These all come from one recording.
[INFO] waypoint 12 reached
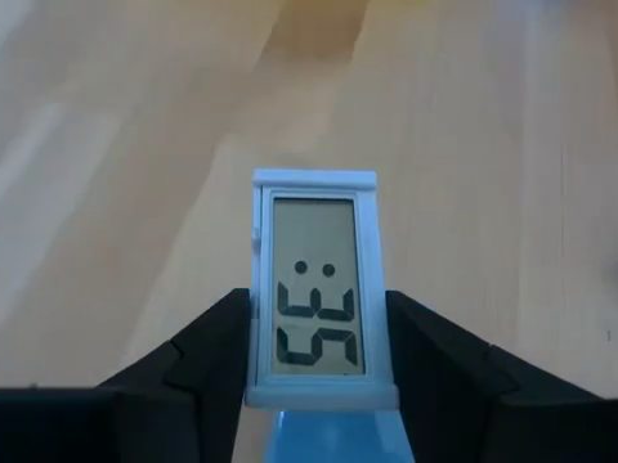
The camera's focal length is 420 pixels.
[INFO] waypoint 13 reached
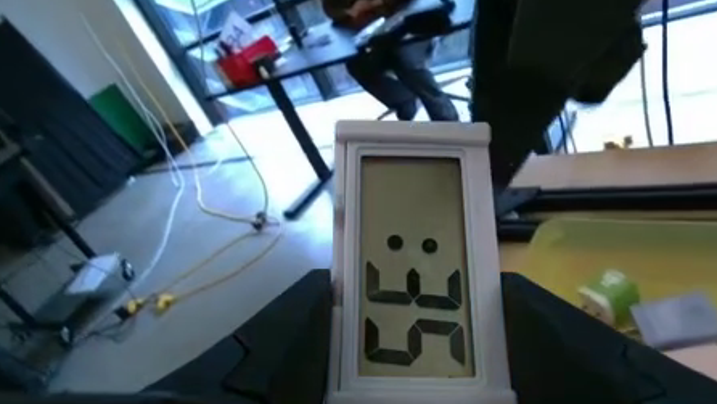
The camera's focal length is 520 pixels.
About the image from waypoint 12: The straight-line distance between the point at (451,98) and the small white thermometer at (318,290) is 15.9 centimetres.
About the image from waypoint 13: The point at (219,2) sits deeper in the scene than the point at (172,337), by 179.3 centimetres.
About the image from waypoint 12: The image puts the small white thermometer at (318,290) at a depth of 10.5 centimetres.
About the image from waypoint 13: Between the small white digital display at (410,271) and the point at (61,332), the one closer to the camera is the small white digital display at (410,271).
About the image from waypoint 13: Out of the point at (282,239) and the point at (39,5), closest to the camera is the point at (282,239).
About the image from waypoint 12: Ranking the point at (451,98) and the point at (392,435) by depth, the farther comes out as the point at (451,98).
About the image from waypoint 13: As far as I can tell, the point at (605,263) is 48.5 centimetres from the camera.
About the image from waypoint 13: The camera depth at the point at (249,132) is 456.3 centimetres.
